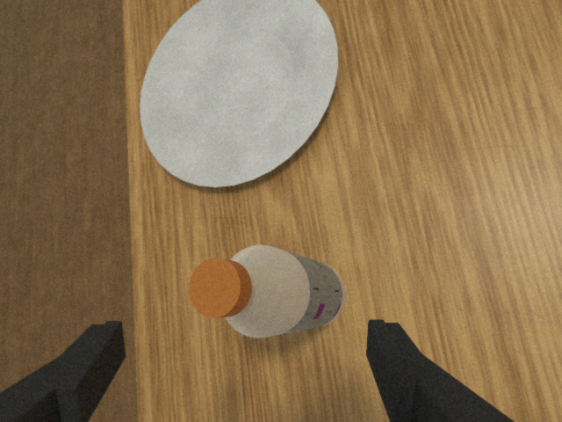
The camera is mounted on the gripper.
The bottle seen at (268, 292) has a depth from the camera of 225 mm.
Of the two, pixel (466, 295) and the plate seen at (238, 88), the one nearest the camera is pixel (466, 295).
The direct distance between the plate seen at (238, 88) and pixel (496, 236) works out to 289 mm.
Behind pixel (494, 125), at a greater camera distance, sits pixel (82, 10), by 1699 mm.
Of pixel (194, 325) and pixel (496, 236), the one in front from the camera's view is pixel (496, 236).
